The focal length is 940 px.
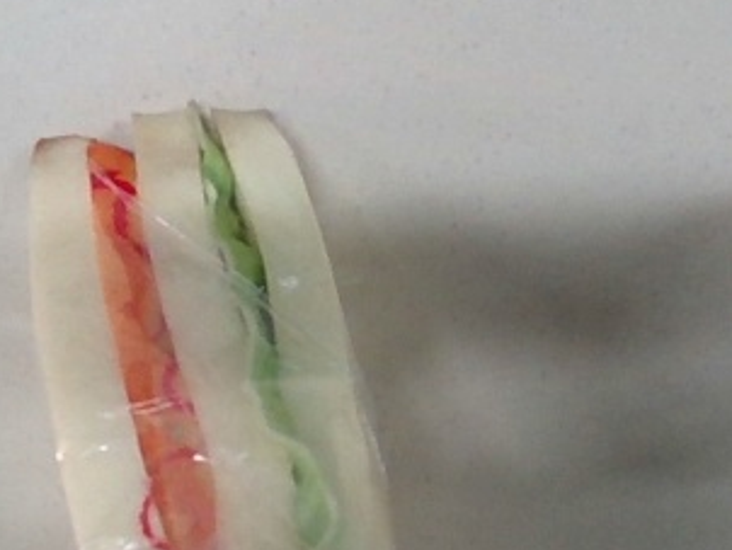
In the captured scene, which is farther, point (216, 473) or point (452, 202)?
point (452, 202)

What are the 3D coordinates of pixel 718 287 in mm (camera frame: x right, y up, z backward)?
(70, -3, -193)

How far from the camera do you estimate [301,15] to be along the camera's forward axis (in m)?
0.179

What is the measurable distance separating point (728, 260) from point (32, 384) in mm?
143

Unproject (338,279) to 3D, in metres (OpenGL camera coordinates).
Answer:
(-0.006, -0.001, -0.188)

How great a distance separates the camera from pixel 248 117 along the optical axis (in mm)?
180

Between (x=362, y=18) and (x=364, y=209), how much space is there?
0.036 m

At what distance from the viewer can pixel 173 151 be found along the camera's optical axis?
166 mm

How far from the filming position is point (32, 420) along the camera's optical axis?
190 millimetres

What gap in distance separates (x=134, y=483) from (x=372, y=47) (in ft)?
0.312

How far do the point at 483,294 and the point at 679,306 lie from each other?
40 mm

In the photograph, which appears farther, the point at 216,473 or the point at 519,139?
the point at 519,139

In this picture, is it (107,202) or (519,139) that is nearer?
(107,202)

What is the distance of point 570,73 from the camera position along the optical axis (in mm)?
184

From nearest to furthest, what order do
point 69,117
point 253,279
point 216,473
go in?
point 216,473, point 253,279, point 69,117

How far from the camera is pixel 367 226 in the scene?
187 mm

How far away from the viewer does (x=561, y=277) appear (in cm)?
19.1

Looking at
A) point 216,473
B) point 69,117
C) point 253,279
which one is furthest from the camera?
point 69,117

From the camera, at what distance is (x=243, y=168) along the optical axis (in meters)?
0.168

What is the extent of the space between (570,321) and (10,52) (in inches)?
4.80

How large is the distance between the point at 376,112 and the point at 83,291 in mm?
68

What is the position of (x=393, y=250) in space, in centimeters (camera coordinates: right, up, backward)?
(0.5, 0.5, -18.8)

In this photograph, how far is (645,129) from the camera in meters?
0.187
